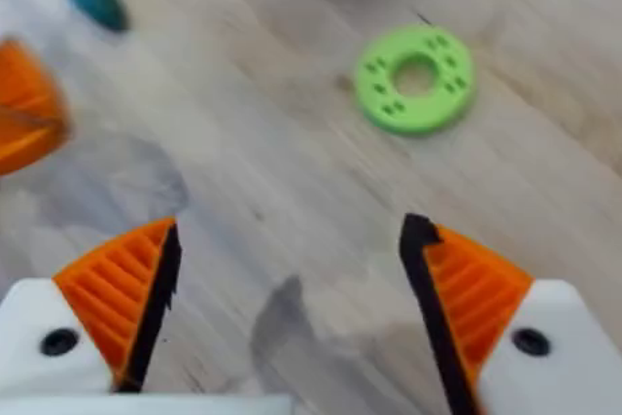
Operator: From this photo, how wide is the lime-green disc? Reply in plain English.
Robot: The lime-green disc: about 3.5 in.
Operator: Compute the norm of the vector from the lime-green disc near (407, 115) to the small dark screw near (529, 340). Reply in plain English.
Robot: It's about 10.7 in.
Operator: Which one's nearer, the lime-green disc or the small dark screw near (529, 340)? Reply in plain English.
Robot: The small dark screw, by the look of it.
